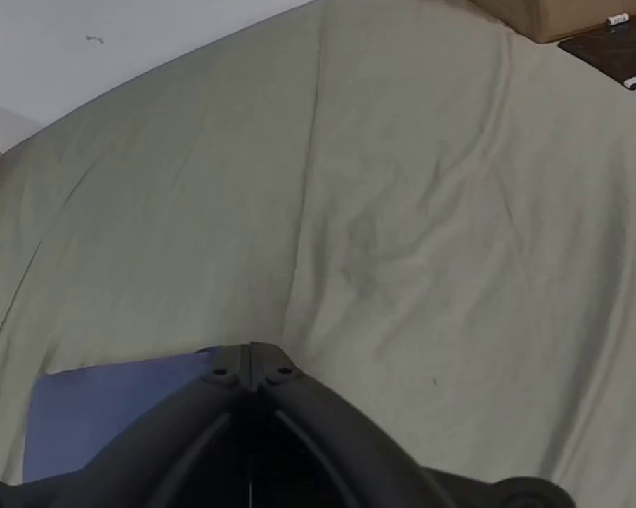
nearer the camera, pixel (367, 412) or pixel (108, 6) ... Pixel (367, 412)
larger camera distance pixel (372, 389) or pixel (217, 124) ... Pixel (217, 124)
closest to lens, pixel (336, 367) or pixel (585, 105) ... Pixel (336, 367)
